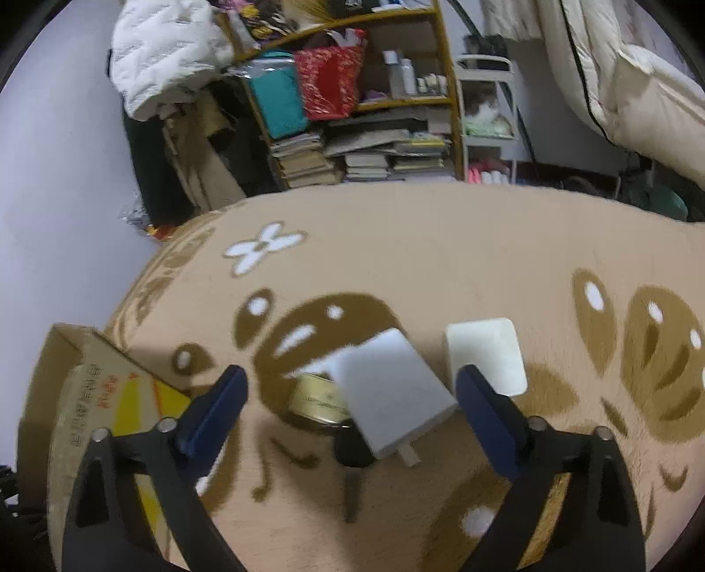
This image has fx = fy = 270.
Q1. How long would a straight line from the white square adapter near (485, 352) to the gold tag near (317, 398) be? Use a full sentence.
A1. The distance of the white square adapter near (485, 352) from the gold tag near (317, 398) is about 4.4 in.

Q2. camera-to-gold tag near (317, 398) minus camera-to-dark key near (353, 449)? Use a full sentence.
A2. Taking the dark key near (353, 449) as the reference, the gold tag near (317, 398) is farther away by 1.1 in.

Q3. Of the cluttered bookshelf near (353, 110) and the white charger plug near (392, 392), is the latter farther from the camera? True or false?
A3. False.

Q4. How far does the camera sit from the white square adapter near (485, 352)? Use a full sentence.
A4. The camera sees the white square adapter near (485, 352) at a depth of 5.6 in.

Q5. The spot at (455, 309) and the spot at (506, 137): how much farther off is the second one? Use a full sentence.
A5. The extra depth of the spot at (506, 137) over the spot at (455, 309) is 18.8 in.

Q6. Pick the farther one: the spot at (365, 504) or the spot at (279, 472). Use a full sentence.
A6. When the spot at (365, 504) and the spot at (279, 472) are compared by camera distance, the farther is the spot at (279, 472).

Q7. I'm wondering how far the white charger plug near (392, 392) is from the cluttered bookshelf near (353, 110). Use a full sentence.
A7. Taking depth into account, the cluttered bookshelf near (353, 110) and the white charger plug near (392, 392) are 34.2 in apart.

